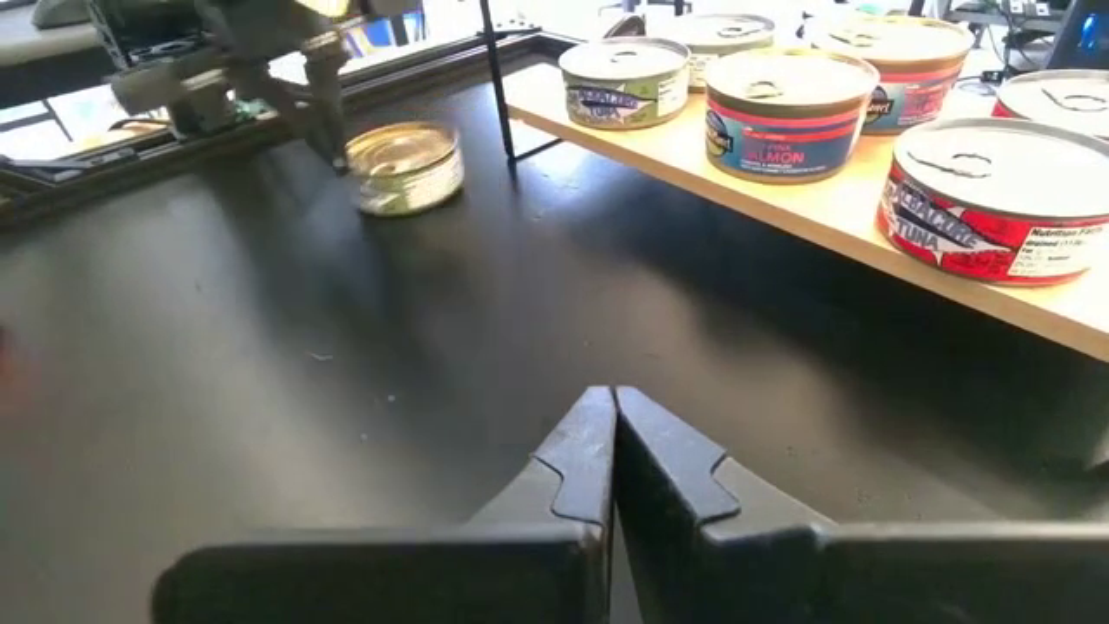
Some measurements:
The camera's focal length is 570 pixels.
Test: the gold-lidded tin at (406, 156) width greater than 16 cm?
No.
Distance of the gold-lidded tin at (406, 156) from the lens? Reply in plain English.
From the viewpoint of this photo, the gold-lidded tin at (406, 156) is 38.9 cm away.
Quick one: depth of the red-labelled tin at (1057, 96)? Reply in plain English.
Along the camera's viewing axis, the red-labelled tin at (1057, 96) is 26.9 cm out.
